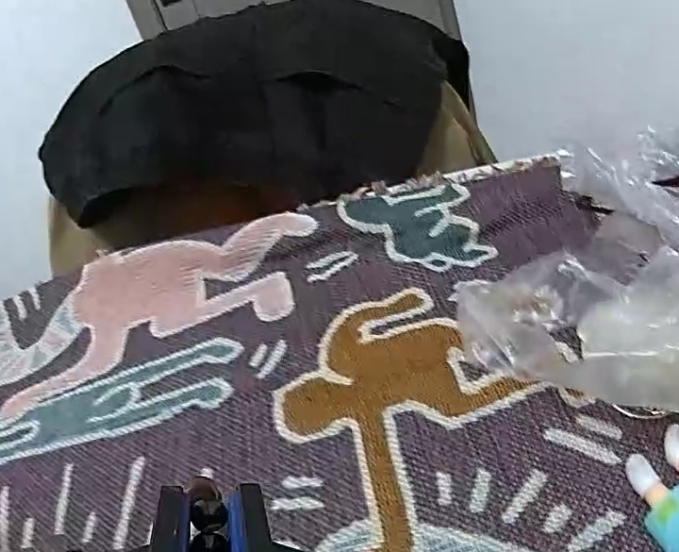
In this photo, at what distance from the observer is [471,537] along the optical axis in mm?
233

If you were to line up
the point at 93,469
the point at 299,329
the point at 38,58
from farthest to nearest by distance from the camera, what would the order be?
1. the point at 38,58
2. the point at 299,329
3. the point at 93,469

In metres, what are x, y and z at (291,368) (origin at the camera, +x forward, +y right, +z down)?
(0.350, -0.029, 0.056)

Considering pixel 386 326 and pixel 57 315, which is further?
pixel 57 315

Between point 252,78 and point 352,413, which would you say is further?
point 252,78

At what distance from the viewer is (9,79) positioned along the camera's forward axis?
1.42 meters

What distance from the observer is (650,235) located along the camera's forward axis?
0.29 metres

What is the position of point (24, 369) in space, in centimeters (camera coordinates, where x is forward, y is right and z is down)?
(41.2, -25.1, 7.2)

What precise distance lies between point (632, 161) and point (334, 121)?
0.34m

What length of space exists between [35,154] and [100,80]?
1.10 metres

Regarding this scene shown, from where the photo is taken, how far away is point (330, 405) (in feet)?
1.04

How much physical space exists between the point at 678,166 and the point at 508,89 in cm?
126.1

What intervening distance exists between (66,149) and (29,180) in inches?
46.03

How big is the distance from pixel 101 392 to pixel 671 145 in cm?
41.1

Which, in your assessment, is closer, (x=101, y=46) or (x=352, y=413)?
(x=352, y=413)

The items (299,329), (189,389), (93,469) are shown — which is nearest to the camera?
(93,469)

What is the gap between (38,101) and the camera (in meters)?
1.48

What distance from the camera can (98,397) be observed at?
0.36 metres

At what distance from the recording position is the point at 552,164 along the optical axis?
0.47 m

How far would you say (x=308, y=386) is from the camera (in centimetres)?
33.2

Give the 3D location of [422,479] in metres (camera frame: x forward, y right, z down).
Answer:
(0.264, 0.042, 0.095)

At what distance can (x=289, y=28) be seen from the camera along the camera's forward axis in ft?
2.04

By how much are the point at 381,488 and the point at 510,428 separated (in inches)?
2.88
